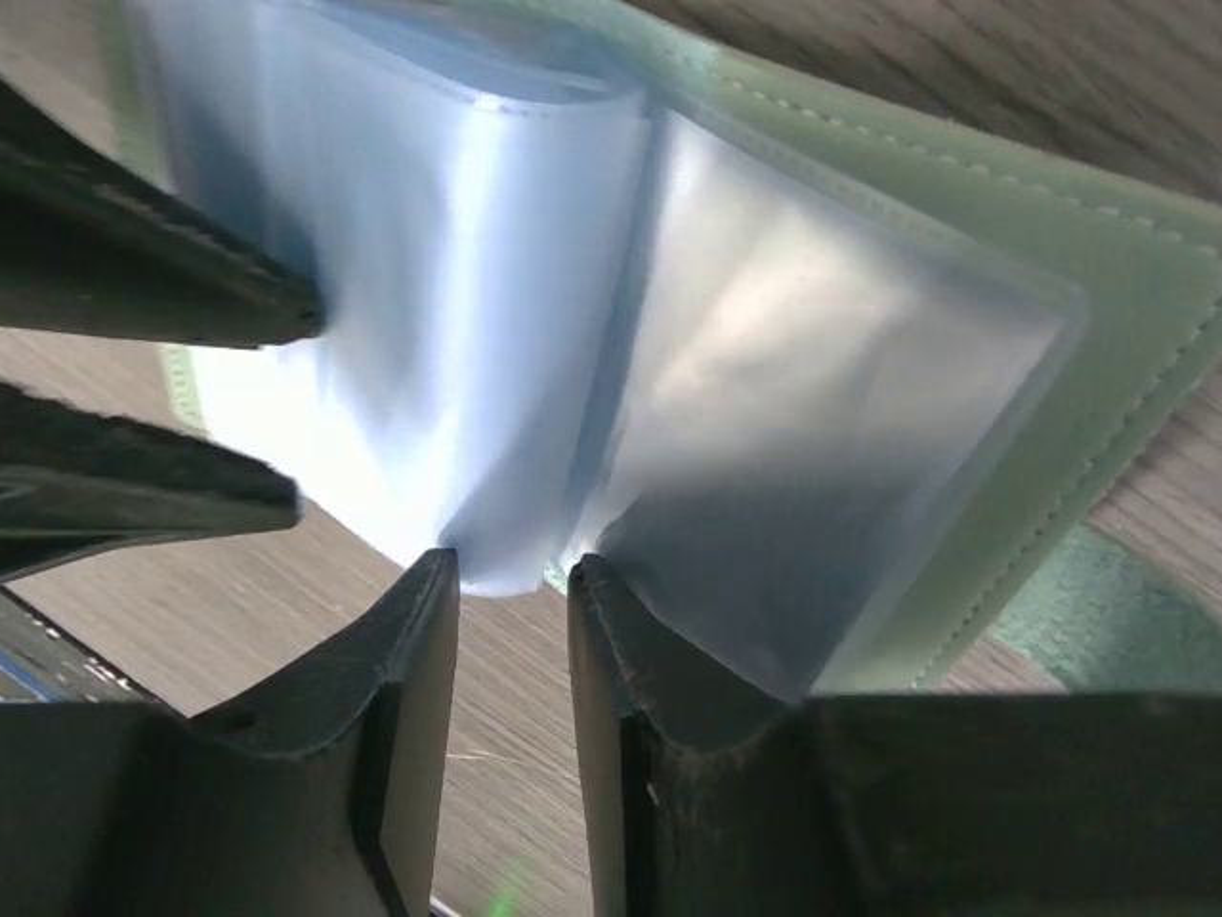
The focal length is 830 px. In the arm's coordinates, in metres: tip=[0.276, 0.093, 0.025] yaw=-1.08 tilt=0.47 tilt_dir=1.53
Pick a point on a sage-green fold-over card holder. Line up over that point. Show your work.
Sage-green fold-over card holder: pixel (1173, 262)
Going straight down, the gripper lands at: (508, 568)
Error right in the picture ~ 0.079 m
Error up in the picture ~ 0.067 m
Picture right, in the arm's axes = (cos(yaw), sin(yaw)) = (cos(-1.08), sin(-1.08)) = (0.471, -0.882)
Picture up, in the arm's axes = (-sin(yaw), cos(yaw)) = (0.882, 0.471)
Move = error right * picture right + error up * picture up = 0.079 * (0.471, -0.882) + 0.067 * (0.882, 0.471) = (0.096, -0.038) m
Goal = tip + move = (0.276, 0.093) + (0.096, -0.038) = (0.372, 0.055) m
Distance to move = sqrt(0.096**2 + (-0.038)**2) = 0.103 m
Lined up already (within 0.02 m)? 0.103 >= 0.02, so no
